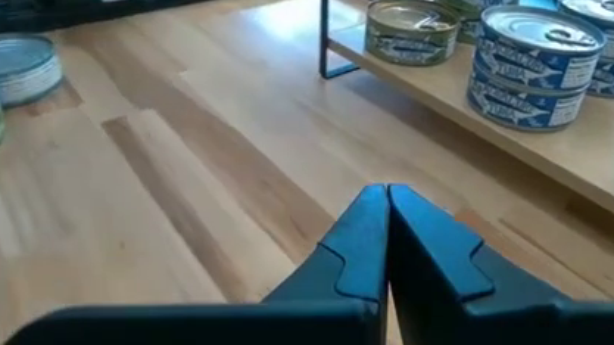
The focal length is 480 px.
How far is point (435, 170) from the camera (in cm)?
37.1
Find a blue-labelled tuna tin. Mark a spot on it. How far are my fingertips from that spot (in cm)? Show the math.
Where the fingertips would meet: at (394, 204), depth: about 10.9 cm
Blue-labelled tuna tin: at (538, 46), depth: about 30.9 cm
Forward = object depth - fingertip depth = 30.9 - 10.9 = 20.0 cm
Right of the fingertips: about 11.2 cm
Down from the fingertips: about -6.7 cm
Distance = sqrt(forward^2 + right^2 + down^2) = sqrt(20.0^2 + 11.2^2 + (-6.7)^2) = 23.9 cm
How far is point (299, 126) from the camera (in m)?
0.410
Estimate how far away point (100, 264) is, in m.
0.276
